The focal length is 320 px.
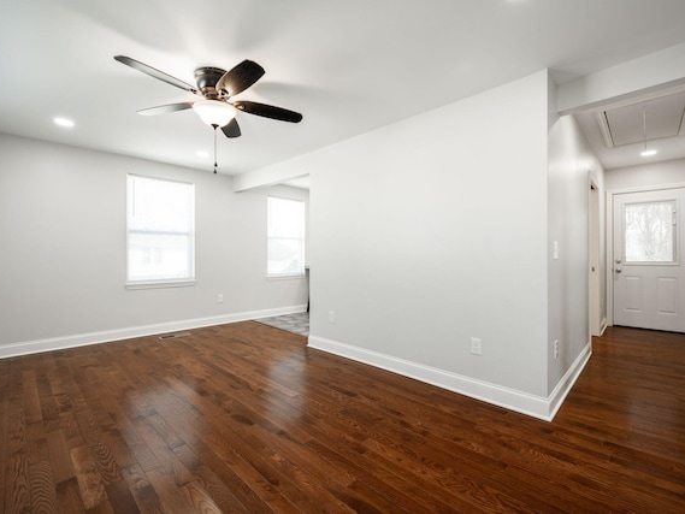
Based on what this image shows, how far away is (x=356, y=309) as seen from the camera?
11.8ft

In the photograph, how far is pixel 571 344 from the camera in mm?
3061

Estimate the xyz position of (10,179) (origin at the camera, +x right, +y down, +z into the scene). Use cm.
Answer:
(-387, -90, 352)

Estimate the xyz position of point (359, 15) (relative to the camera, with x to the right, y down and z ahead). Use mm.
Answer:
(90, -1374, 1813)

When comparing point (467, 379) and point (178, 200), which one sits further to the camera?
point (178, 200)

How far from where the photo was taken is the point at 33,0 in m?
1.64

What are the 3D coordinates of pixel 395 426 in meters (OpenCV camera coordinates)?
(0.35, 1.15, 2.18)

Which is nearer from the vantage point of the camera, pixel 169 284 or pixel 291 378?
pixel 291 378

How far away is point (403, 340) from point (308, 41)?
2600 mm

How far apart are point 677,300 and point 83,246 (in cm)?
835

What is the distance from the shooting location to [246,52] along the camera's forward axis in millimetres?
2122

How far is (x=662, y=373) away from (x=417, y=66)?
370cm

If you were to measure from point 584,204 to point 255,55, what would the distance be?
363 centimetres

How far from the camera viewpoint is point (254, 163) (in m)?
4.74

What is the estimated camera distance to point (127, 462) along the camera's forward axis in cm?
173

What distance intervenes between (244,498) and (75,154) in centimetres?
457

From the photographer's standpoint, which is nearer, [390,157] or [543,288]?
[543,288]

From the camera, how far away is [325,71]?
93.3 inches

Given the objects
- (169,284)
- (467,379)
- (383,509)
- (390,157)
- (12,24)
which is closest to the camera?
(383,509)

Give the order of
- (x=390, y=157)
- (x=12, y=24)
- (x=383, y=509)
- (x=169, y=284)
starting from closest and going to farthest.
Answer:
1. (x=383, y=509)
2. (x=12, y=24)
3. (x=390, y=157)
4. (x=169, y=284)

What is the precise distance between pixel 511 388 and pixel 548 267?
961 millimetres

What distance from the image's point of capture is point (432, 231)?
2.97m

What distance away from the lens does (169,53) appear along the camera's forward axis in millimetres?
2109
